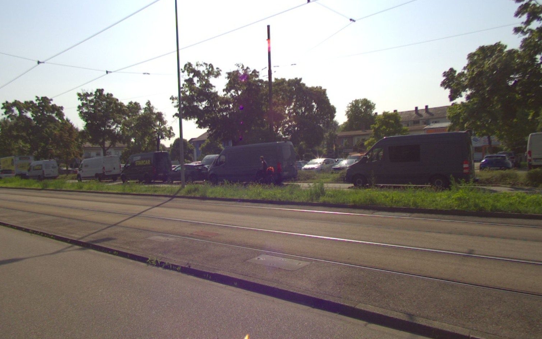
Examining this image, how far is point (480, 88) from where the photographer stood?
62.1 ft

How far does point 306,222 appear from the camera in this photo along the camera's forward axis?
8410mm

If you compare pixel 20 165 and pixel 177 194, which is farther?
pixel 20 165

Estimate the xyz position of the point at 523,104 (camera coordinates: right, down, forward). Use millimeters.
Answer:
(12171, -3051, 18761)

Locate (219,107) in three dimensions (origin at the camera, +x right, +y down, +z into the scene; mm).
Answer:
(-3922, -4571, 27014)

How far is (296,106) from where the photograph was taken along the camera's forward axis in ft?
165

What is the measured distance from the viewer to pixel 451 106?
140 feet

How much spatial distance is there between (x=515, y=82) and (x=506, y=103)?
1.37m

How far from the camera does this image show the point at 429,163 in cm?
1721

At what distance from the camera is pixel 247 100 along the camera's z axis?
27.1 meters

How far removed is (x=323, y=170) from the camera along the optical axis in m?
30.8

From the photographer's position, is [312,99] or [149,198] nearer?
[149,198]

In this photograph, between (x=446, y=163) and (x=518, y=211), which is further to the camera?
(x=446, y=163)

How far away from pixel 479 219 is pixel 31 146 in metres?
59.1

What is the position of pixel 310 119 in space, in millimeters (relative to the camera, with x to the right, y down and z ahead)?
(5393, -6771, 50890)

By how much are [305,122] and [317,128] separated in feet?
8.36

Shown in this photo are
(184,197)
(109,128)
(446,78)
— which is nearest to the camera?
(184,197)

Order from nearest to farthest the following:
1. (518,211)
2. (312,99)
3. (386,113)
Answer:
(518,211), (386,113), (312,99)

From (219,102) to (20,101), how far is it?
39970 millimetres

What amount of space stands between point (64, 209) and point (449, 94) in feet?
66.8

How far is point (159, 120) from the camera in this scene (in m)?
32.5

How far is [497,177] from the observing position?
59.8 ft

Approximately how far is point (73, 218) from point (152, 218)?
2462 mm
